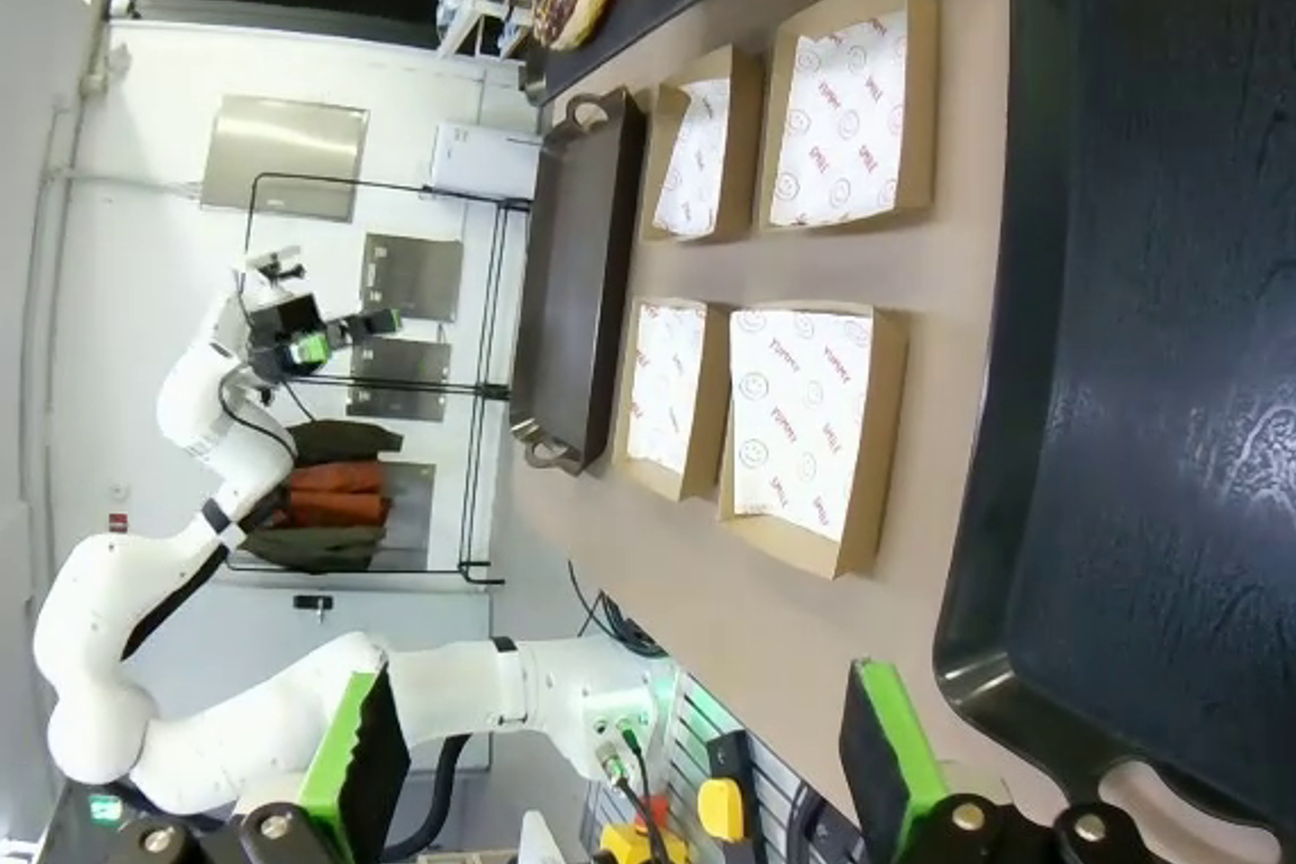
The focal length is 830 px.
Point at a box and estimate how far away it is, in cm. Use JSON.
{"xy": [840, 173], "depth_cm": 46.8}
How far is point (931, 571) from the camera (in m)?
0.390
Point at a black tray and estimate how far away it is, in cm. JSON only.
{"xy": [587, 187], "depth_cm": 88.7}
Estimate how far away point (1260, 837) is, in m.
0.198
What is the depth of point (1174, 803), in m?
0.237
